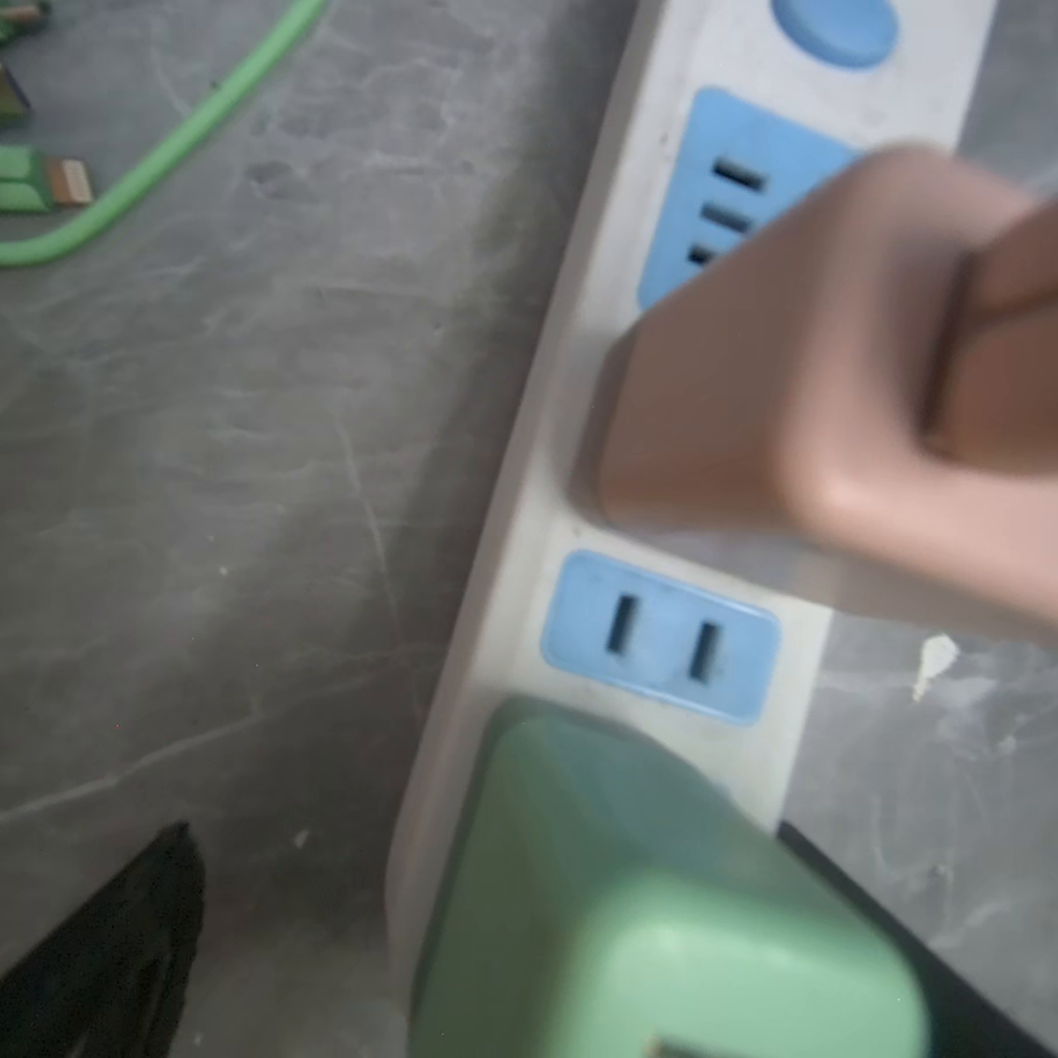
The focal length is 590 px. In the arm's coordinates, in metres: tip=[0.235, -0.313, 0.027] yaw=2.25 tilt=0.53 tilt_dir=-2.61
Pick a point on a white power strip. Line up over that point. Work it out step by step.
White power strip: at (699, 46)
Spot straight below the gripper: (469, 817)
Offset right in the picture ~ 0.032 m
Offset up in the picture ~ 0.116 m
Picture right, in the arm's axes = (cos(yaw), sin(yaw)) = (cos(2.25), sin(2.25)) = (-0.628, 0.778)
Picture up, in the arm's axes = (-sin(yaw), cos(yaw)) = (-0.778, -0.628)
Move = offset right * picture right + offset up * picture up = 0.032 * (-0.628, 0.778) + 0.116 * (-0.778, -0.628) = (-0.110, -0.048) m
Goal = tip + move = (0.235, -0.313) + (-0.110, -0.048) = (0.125, -0.361) m
Distance to move = sqrt((-0.110)**2 + (-0.048)**2) = 0.120 m
Lined up before the move (within 0.02 m)? 0.120 >= 0.02, so no
